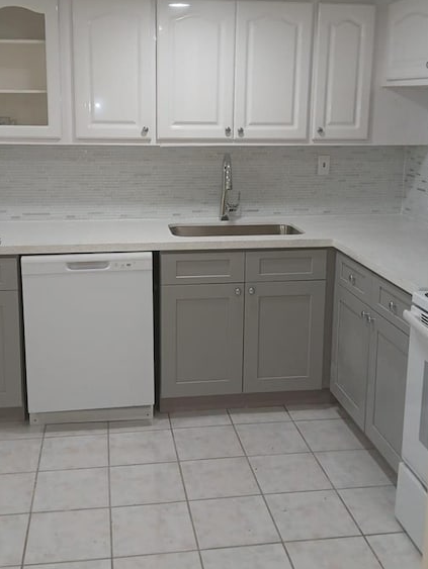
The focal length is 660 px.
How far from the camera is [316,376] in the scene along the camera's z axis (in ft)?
11.6

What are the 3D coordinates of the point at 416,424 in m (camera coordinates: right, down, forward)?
(0.73, 0.50, 2.45)

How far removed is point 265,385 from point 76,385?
970mm

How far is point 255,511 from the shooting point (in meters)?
2.69

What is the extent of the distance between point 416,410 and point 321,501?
2.00 feet

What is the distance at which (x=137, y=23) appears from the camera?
126 inches

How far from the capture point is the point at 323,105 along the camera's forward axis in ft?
11.3

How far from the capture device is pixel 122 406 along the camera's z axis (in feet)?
11.0

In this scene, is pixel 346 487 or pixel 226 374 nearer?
pixel 346 487

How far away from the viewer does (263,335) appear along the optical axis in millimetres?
3418

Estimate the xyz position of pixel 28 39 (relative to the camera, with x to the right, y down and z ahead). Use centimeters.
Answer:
(-91, -120, 314)

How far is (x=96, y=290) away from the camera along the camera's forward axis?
10.4ft

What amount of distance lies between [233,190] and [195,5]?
1.05 meters

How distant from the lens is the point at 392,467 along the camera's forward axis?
282cm

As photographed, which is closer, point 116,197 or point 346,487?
point 346,487

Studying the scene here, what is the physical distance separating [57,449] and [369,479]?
4.67 feet

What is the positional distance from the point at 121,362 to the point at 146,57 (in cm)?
153

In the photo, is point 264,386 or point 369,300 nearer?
point 369,300

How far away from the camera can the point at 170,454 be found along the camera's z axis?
3108 mm

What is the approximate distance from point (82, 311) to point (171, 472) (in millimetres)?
857

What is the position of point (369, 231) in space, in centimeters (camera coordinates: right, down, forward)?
(82, -28, 350)
